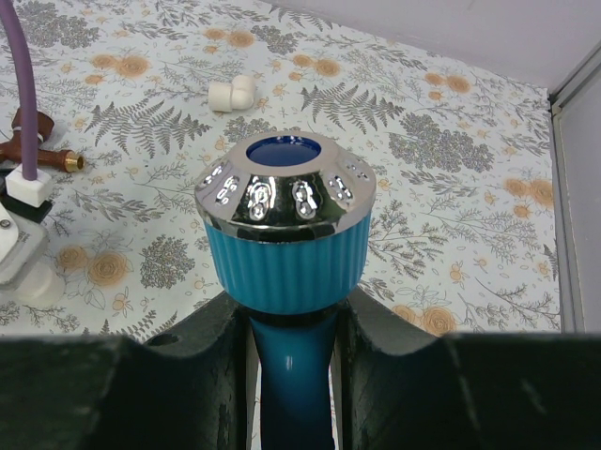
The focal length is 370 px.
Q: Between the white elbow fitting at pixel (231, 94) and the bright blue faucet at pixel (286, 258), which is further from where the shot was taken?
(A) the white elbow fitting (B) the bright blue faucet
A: (A) the white elbow fitting
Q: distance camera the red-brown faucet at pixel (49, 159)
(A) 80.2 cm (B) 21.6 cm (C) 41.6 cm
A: (C) 41.6 cm
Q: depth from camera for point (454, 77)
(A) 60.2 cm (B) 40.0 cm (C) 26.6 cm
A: (A) 60.2 cm
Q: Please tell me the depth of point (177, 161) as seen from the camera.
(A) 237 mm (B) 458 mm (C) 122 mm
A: (B) 458 mm
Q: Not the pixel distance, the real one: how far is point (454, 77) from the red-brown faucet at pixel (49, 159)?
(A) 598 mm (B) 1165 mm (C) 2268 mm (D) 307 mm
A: (A) 598 mm
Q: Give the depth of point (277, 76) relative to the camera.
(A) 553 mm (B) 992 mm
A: (A) 553 mm
